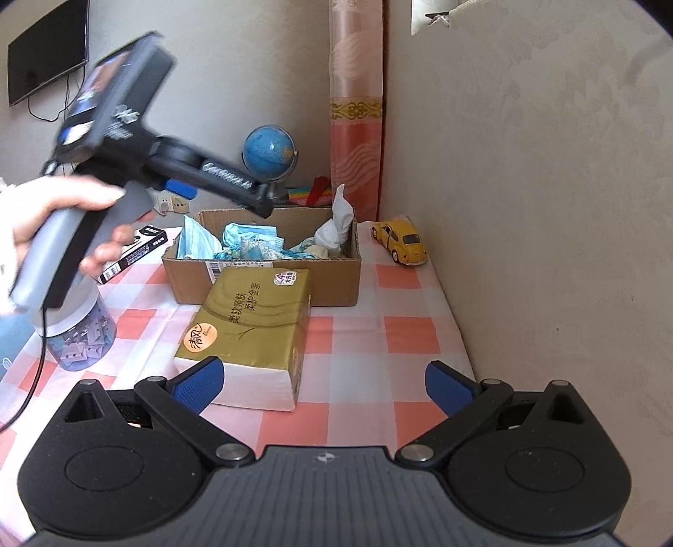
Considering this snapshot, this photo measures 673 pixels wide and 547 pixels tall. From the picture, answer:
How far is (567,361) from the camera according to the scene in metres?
0.150

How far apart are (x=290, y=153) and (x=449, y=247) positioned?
878 millimetres

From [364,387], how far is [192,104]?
1.330m

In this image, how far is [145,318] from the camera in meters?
0.346

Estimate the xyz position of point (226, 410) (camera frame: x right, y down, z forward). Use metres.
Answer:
(-0.088, 0.106, 0.248)

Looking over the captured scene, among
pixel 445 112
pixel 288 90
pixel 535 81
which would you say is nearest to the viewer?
pixel 535 81

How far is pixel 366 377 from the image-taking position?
10.92 inches

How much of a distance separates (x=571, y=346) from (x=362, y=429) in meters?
0.169

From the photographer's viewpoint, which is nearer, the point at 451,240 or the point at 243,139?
the point at 451,240

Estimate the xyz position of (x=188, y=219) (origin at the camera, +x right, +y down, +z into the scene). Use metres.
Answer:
(-0.177, -0.087, 0.365)

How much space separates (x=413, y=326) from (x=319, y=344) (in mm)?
105

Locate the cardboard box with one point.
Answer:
(269, 286)

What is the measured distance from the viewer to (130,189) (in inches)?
7.30

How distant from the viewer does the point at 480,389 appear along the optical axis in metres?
0.091

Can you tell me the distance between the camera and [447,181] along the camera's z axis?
369 mm

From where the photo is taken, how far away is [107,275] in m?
0.411

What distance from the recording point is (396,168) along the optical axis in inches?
27.27

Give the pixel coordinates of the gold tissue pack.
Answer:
[249,325]

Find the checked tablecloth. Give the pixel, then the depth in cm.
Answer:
(399, 336), 32.1 cm

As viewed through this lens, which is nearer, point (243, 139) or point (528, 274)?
point (528, 274)
